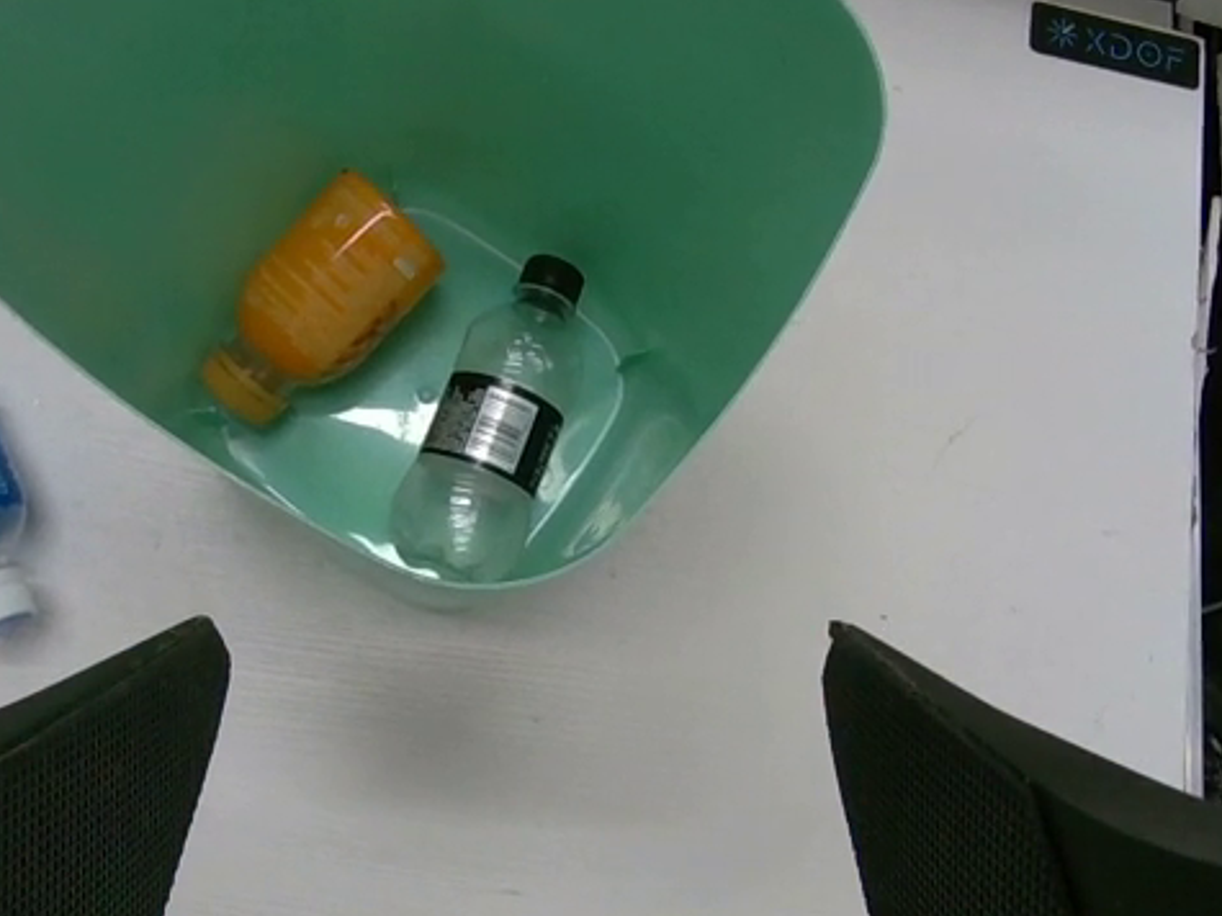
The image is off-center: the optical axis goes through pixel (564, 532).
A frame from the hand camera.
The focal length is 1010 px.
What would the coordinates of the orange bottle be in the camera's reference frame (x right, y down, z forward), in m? -0.091, -0.115, 0.433
